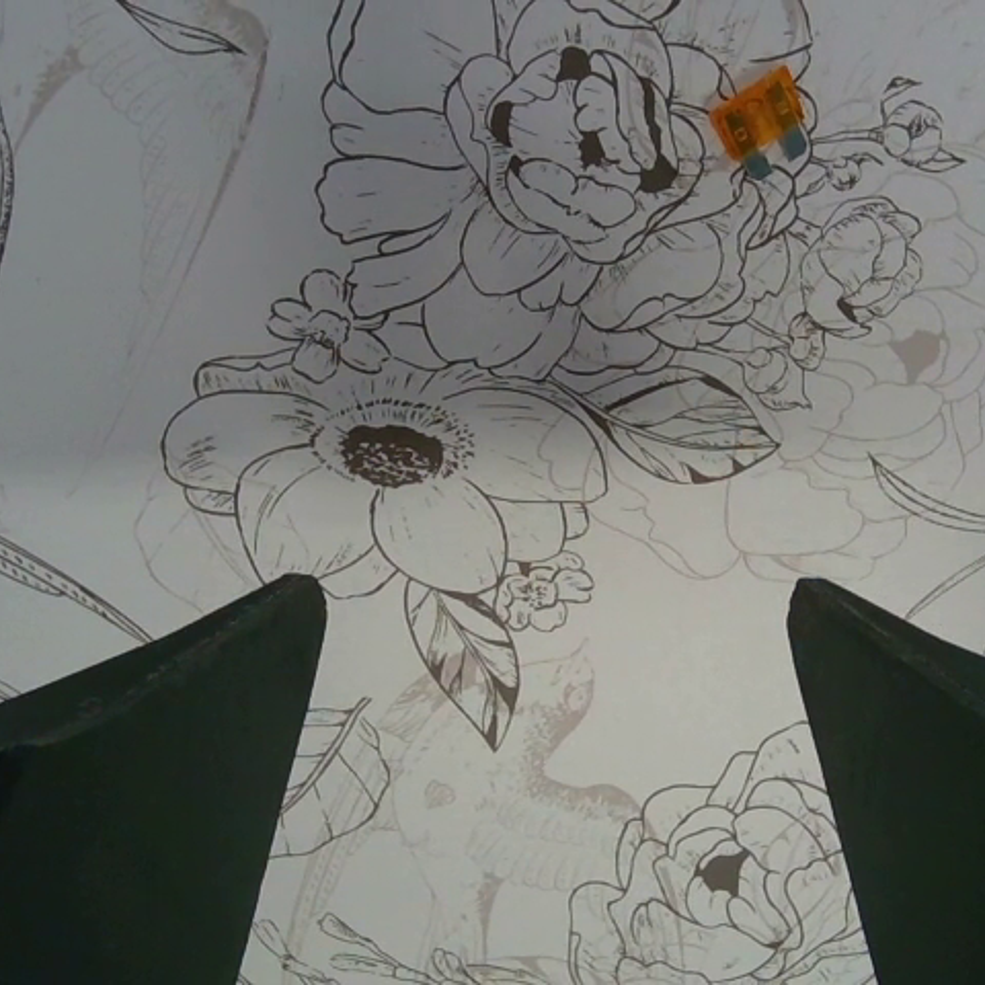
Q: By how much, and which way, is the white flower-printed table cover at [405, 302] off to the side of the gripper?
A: Left by 3 cm.
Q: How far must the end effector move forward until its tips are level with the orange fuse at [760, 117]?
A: 9 cm.
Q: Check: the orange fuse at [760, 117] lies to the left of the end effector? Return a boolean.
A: False
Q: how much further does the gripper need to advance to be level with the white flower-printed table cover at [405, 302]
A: 6 cm.
